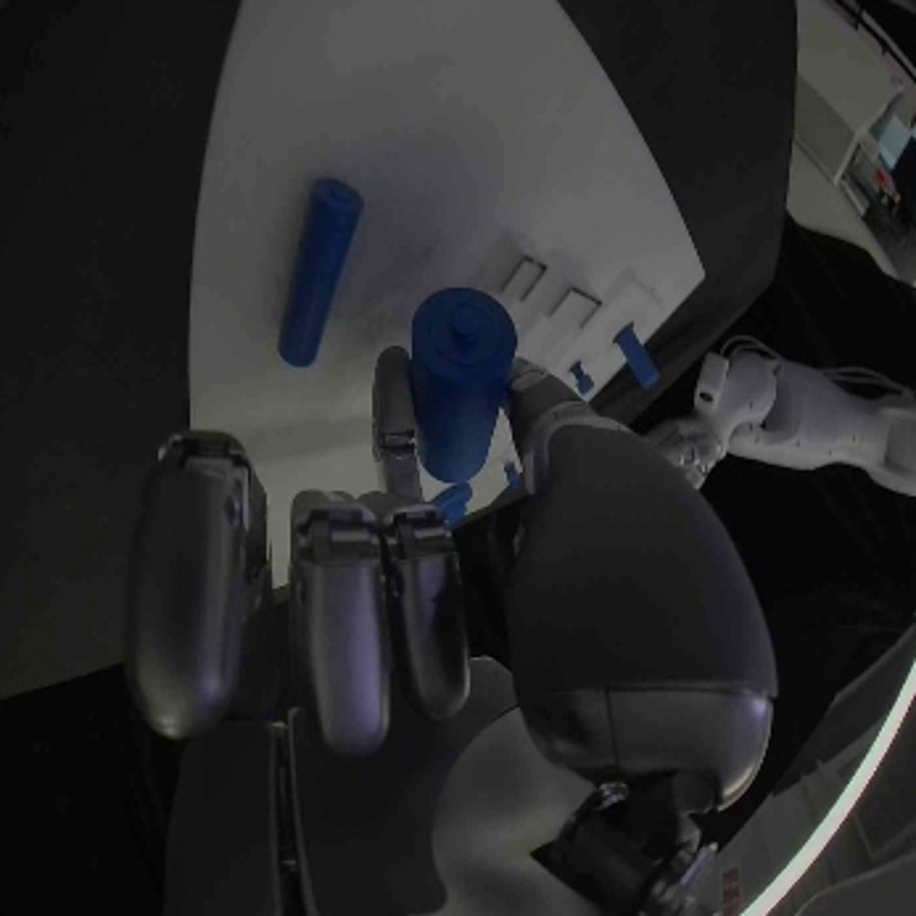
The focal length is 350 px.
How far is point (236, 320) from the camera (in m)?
0.10
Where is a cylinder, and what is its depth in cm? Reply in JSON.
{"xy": [333, 212], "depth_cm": 8.1}
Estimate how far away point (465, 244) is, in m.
0.13
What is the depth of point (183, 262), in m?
0.08
